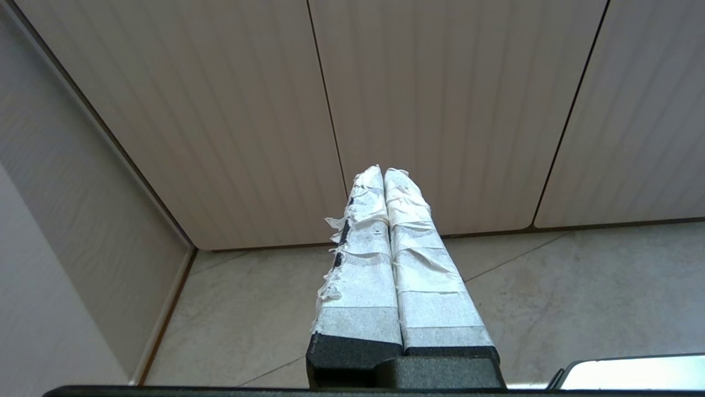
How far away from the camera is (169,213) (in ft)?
2.75

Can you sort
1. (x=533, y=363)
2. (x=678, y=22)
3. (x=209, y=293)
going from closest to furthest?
(x=678, y=22)
(x=533, y=363)
(x=209, y=293)

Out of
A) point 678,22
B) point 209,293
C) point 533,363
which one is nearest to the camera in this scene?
point 678,22

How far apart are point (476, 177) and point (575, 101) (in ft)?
0.71

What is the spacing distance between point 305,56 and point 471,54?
0.26 metres

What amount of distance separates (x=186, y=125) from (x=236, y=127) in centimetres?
8.8

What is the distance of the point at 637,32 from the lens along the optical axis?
51.8 centimetres

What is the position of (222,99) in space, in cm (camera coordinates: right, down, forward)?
(-22.1, -17.4, 60.0)

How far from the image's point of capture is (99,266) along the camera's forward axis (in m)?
0.66

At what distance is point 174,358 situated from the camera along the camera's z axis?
2.521 feet

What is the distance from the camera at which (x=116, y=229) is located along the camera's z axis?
703 mm

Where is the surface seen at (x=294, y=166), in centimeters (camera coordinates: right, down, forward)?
(-11.8, -7.2, 71.2)

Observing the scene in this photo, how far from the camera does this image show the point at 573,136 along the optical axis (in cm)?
65.4

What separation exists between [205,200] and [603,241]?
3.046 feet

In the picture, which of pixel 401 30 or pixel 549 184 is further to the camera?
pixel 549 184

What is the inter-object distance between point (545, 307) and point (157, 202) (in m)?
0.88

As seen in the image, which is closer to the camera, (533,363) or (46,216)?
(46,216)

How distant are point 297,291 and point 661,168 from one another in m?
0.81

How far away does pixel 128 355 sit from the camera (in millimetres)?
713

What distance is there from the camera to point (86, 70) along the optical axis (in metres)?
0.56

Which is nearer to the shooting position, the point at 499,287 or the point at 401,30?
the point at 401,30

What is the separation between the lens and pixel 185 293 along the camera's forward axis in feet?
2.85

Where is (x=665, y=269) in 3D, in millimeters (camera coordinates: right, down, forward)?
(684, 146, 772)
